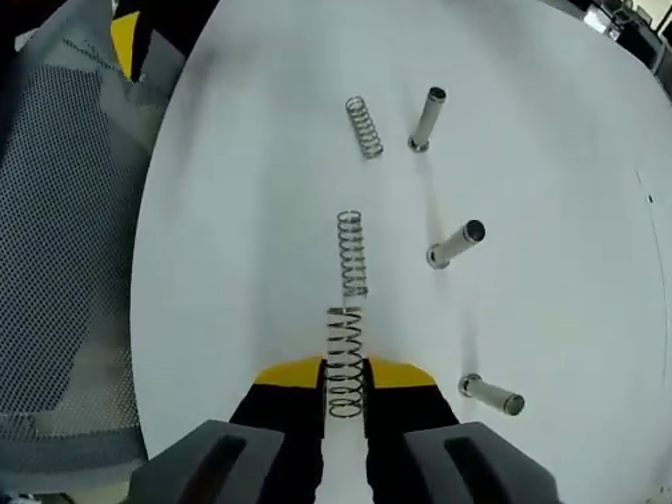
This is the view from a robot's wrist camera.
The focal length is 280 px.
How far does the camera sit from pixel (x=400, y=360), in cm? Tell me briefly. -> The distance from the camera to pixel (x=400, y=360) is 16.4 cm.
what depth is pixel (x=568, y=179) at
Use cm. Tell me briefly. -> In camera coordinates, pixel (x=568, y=179) has a depth of 19.6 cm.
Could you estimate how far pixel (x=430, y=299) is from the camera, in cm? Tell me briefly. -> From the lens, pixel (x=430, y=299) is about 17.3 cm away.
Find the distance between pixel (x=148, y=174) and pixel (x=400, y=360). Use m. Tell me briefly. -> Pixel (x=148, y=174) and pixel (x=400, y=360) sit about 0.247 m from each other.
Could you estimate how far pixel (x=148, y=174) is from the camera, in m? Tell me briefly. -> From the viewpoint of this photo, pixel (x=148, y=174) is 0.202 m away.
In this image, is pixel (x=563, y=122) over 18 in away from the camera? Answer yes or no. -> no
